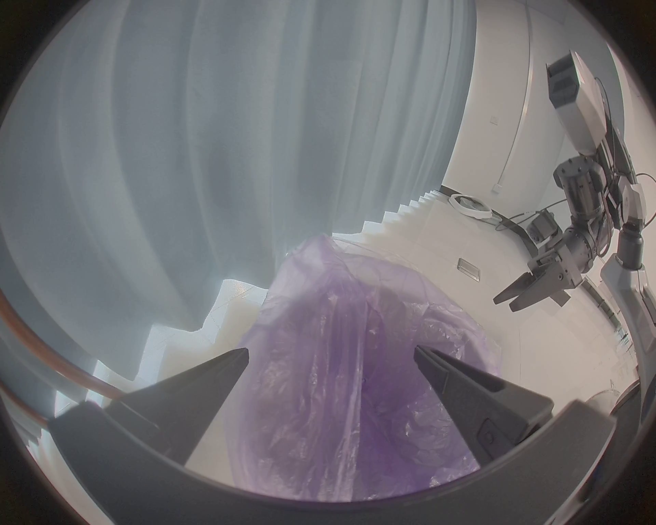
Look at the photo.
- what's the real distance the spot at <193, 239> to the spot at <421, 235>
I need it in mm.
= 908
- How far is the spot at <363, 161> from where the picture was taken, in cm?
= 50.9
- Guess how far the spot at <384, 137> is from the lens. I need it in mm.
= 491
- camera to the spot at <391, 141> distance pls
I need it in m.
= 0.536
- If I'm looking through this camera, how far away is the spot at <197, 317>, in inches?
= 11.9
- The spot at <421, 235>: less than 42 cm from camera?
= No
